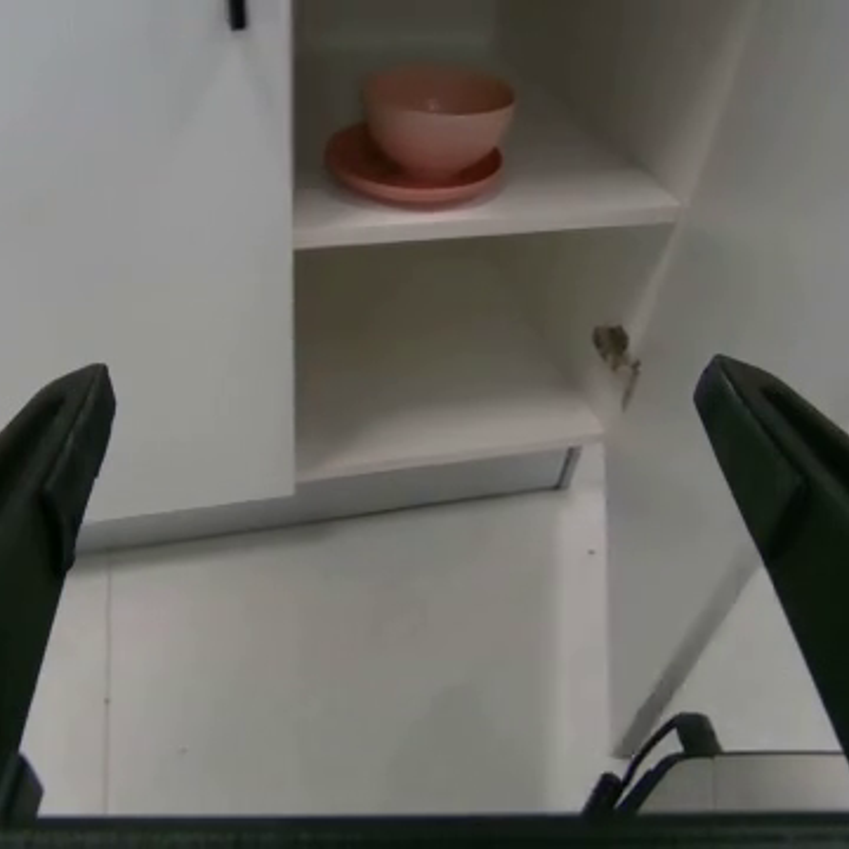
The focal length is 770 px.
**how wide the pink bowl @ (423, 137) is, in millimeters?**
120

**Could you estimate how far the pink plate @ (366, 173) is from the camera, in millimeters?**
690

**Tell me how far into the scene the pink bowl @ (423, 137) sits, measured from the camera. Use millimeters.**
668

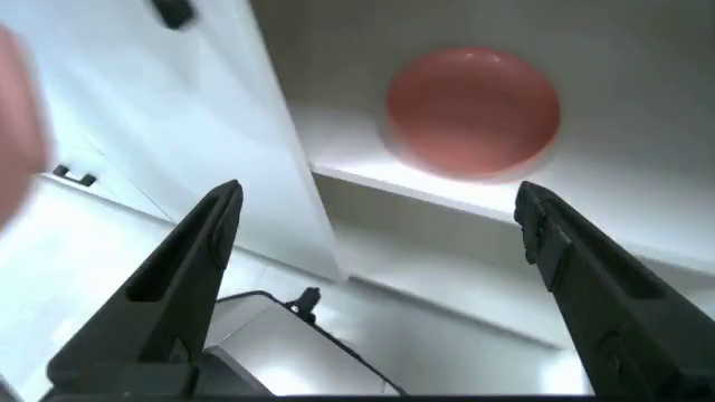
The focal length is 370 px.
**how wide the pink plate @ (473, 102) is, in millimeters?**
147

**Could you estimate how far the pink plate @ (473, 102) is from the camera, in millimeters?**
347

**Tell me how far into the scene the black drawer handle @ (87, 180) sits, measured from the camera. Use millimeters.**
695

